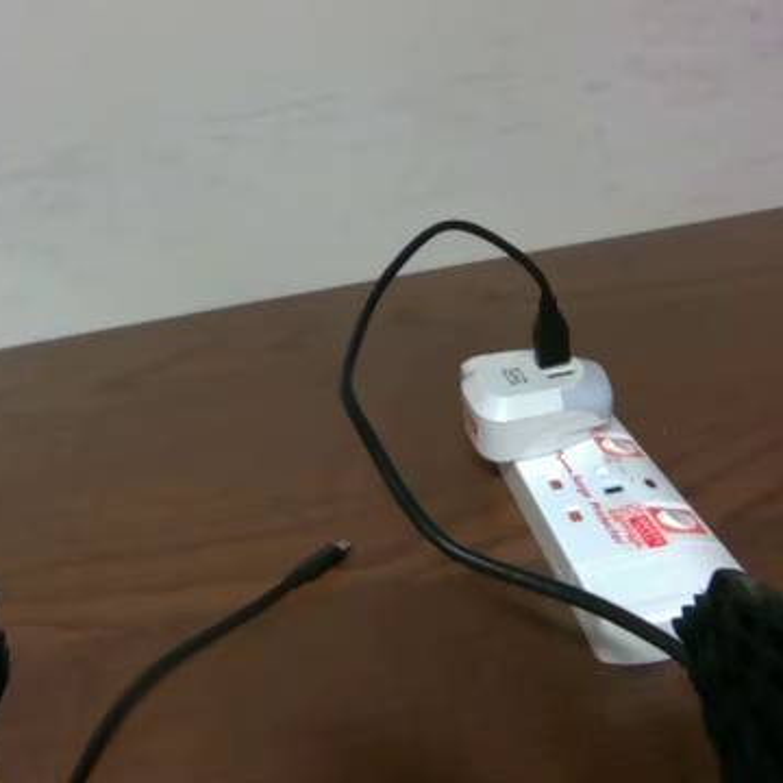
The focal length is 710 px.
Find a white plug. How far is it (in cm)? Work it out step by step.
Location: (533, 409)
Opposite edges: (466, 413), (610, 391)
Apparent span = √((610 - 466)² + (413 - 391)²) = 146 px
Actual span ≈ 6.9 cm
Distance from the camera = focal length × actual span / apparent span = 710 × 6.9 / 146 = 33.6 cm
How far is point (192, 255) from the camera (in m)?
0.589
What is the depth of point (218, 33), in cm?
51.0
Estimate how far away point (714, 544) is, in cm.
27.8
